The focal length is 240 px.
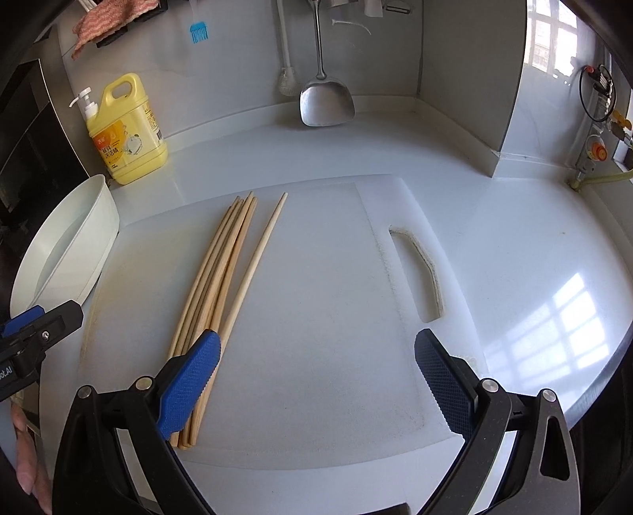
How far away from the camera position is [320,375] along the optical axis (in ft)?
0.496

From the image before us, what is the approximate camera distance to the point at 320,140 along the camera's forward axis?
350 mm

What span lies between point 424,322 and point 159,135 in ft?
1.707

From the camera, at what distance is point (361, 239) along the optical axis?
213 mm

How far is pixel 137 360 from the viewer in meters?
0.160

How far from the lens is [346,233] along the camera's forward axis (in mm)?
219

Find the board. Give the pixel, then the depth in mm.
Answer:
(336, 309), 177 mm

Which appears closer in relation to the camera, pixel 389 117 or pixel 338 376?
pixel 338 376

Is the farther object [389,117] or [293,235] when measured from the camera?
[389,117]

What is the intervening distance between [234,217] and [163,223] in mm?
113

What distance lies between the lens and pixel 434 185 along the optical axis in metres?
0.271

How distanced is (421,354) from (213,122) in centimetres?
51.7

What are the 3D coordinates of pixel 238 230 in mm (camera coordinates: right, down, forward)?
(-74, -37, 217)

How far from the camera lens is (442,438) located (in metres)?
0.117

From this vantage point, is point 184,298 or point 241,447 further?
point 184,298

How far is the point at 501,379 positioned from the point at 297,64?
53.9 cm

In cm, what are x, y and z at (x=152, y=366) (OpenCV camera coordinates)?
(-13.8, 8.0, 15.7)

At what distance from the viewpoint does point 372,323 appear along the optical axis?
0.556 feet
